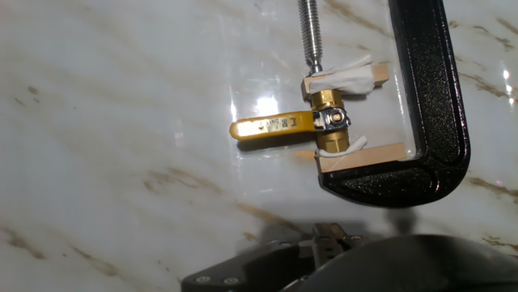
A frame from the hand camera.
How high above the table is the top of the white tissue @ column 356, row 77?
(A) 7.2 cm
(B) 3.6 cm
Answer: (B)
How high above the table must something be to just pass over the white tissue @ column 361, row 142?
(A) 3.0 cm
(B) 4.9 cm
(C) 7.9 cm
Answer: (A)
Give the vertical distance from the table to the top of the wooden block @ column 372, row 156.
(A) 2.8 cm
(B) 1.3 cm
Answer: (A)
